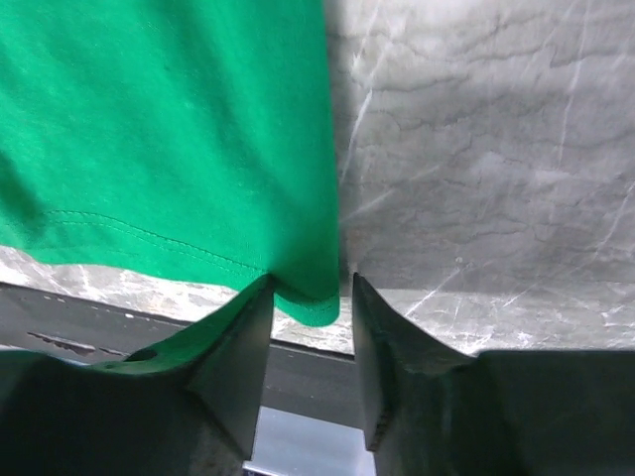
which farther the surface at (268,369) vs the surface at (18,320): surface at (18,320)
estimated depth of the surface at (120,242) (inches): 6.4
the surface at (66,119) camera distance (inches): 4.5
